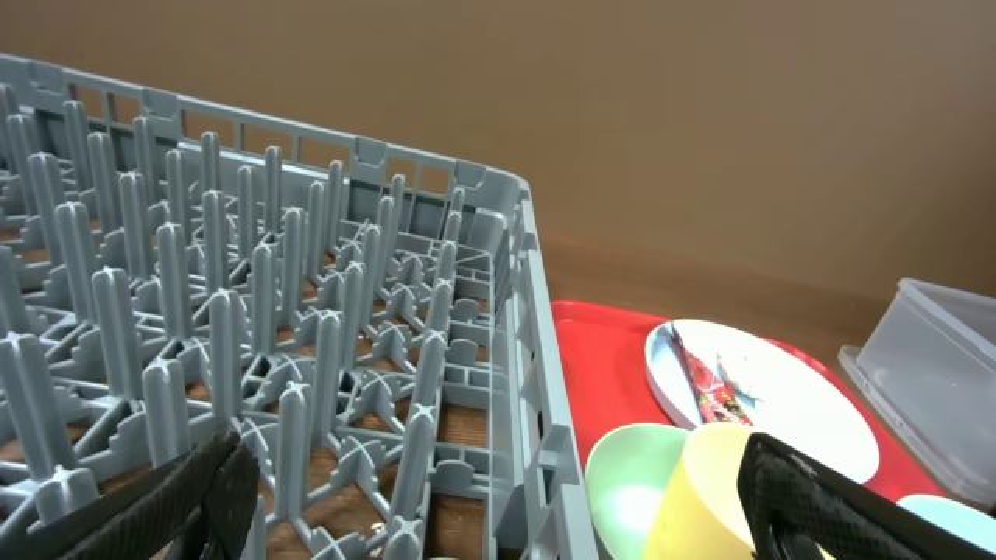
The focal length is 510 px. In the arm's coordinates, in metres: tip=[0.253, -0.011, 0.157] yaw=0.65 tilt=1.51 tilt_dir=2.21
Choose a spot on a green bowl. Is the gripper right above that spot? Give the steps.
Green bowl: at (631, 483)
Spot straight below the gripper: below the picture
Offset right in the picture ≈ 0.122 m
Offset up in the picture ≈ 0.137 m
Picture right, in the arm's axes = (cos(yaw), sin(yaw)) = (cos(0.65), sin(0.65)) = (0.796, 0.605)
Picture up, in the arm's axes = (-sin(yaw), cos(yaw)) = (-0.605, 0.796)
Move = offset right * picture right + offset up * picture up = 0.122 * (0.796, 0.605) + 0.137 * (-0.605, 0.796) = (0.014, 0.183) m
Goal = tip + move = (0.253, -0.011) + (0.014, 0.183) = (0.267, 0.172) m
Length of the move = sqrt(0.014^2 + 0.183^2) = 0.184 m
Lined up (within 0.02 m)? 0.184 >= 0.02, so no
